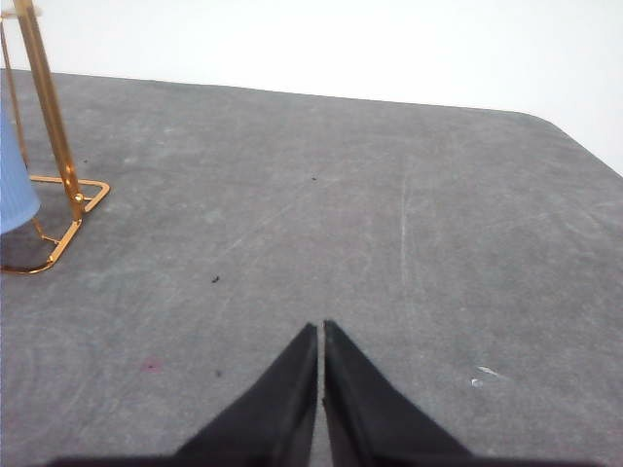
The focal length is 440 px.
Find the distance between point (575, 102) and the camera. It's about 69.6 cm away.
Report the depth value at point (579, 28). It's roughly 63.6 cm from the lens.
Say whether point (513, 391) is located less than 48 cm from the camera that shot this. Yes
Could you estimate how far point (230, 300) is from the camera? Close to 29.4 cm.
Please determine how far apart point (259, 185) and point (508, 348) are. Roughly 26.2 cm in a straight line.
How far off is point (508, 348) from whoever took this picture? It's roughly 28.0 cm from the lens.
